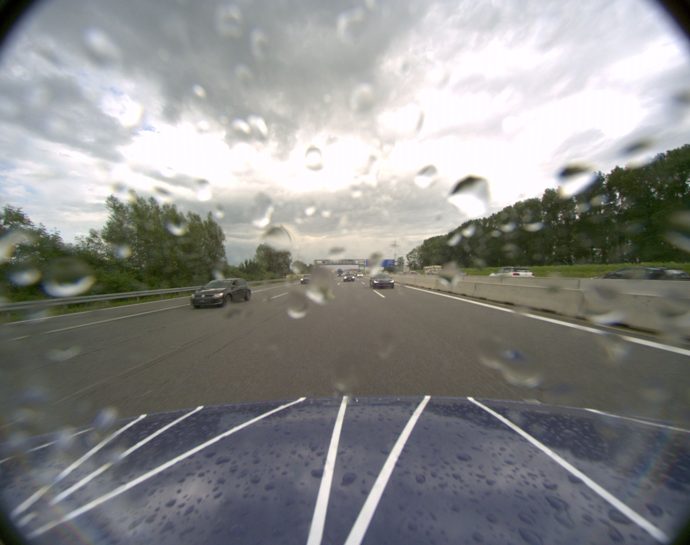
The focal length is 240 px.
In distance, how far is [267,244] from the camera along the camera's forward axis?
5726 cm

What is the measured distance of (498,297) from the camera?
11160mm

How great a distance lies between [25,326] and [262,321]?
9.00 metres

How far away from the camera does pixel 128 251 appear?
2147 centimetres

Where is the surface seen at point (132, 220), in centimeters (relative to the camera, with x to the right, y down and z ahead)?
(-1879, -481, 2128)

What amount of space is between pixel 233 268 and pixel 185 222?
1305 centimetres

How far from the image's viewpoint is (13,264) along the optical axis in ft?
47.9

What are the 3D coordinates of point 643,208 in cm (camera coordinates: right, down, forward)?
(9787, -2194, 7970)

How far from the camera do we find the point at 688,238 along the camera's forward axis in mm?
74459

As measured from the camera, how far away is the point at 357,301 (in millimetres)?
13845

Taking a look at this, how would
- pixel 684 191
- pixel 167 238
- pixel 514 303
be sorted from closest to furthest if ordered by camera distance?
pixel 514 303
pixel 167 238
pixel 684 191

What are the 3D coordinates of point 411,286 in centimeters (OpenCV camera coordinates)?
(701, 118, 2623)

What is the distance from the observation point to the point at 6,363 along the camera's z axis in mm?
5099

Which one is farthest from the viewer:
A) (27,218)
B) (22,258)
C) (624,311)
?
(22,258)

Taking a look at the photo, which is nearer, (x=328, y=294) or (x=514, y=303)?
(x=514, y=303)

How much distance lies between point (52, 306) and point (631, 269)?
220ft

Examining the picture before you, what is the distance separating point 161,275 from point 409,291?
73.0ft

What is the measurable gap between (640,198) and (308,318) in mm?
120944

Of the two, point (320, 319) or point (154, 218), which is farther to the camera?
point (154, 218)

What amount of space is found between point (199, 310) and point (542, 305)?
576 inches

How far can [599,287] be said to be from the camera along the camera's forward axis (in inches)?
431

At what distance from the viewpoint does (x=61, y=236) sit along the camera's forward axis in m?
15.6

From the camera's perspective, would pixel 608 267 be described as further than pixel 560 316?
Yes
